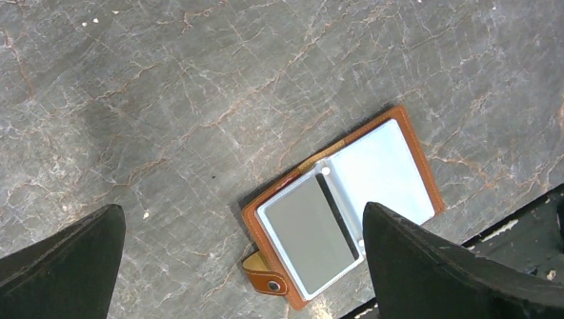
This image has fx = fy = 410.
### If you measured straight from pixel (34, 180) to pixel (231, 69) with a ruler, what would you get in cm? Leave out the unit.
14.9

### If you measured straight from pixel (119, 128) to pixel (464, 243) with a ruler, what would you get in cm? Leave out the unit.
32.7

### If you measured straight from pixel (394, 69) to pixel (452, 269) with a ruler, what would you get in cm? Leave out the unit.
27.4

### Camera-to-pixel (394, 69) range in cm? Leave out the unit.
34.0

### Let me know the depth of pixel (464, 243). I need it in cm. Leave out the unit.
40.4

